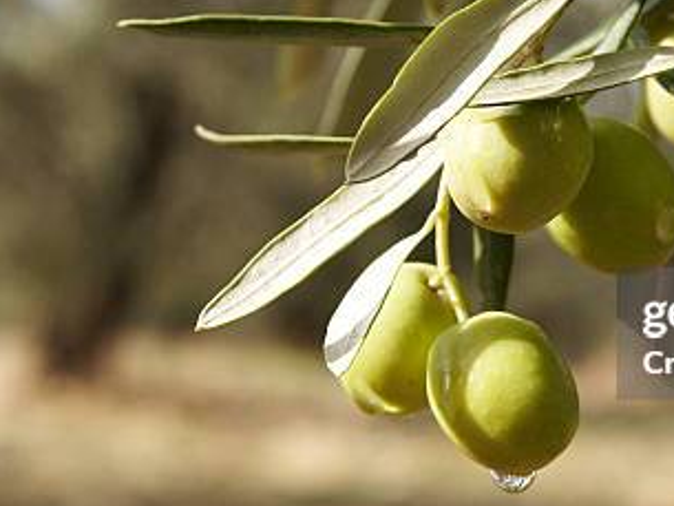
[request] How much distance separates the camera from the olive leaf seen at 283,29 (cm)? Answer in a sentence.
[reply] Measured from the camera, the olive leaf seen at 283,29 is 32.4 cm away.
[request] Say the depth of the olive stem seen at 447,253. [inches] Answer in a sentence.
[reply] Seen from the camera, the olive stem seen at 447,253 lies at a depth of 12.7 in.
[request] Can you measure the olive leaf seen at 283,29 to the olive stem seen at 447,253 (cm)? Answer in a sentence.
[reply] The direct distance between the olive leaf seen at 283,29 and the olive stem seen at 447,253 works out to 3.8 cm.
